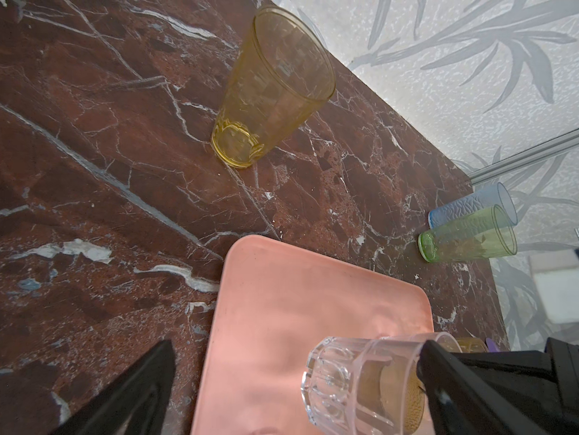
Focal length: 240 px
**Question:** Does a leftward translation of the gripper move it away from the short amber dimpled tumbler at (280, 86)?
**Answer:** nope

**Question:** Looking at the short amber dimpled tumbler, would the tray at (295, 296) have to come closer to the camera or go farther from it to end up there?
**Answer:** closer

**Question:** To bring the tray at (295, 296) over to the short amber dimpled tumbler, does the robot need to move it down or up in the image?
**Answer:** up

